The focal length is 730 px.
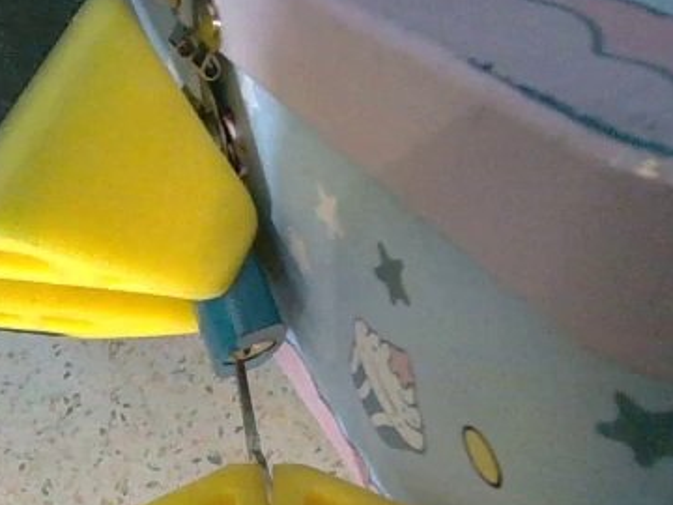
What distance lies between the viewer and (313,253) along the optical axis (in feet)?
0.318

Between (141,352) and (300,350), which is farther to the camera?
(141,352)

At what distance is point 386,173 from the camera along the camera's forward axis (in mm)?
72

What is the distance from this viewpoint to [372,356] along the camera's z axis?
0.303 ft

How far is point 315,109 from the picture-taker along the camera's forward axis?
8.1 cm

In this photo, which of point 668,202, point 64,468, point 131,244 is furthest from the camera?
point 64,468

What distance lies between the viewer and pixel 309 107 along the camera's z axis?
8.1 cm

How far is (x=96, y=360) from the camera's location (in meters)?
0.224

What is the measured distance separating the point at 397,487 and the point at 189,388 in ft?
0.400

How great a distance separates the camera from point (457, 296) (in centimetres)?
7.2

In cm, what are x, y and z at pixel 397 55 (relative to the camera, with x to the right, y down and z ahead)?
(0.5, -1.7, 6.3)

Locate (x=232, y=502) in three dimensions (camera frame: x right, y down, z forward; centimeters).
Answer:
(-1.2, 2.8, 8.2)

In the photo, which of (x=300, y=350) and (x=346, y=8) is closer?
(x=346, y=8)

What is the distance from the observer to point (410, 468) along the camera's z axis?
9.2cm

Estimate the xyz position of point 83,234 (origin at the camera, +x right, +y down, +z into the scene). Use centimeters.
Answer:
(-3.0, -0.2, 8.5)

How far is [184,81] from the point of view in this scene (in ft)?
0.392

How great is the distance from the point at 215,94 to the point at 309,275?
0.031 metres

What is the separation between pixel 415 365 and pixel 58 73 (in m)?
0.053

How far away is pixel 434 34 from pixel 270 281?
60mm

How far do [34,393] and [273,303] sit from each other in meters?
0.152

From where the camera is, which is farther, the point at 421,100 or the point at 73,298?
the point at 73,298

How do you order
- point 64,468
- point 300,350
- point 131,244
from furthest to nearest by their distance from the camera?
point 64,468
point 300,350
point 131,244

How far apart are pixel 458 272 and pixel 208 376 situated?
0.150 metres
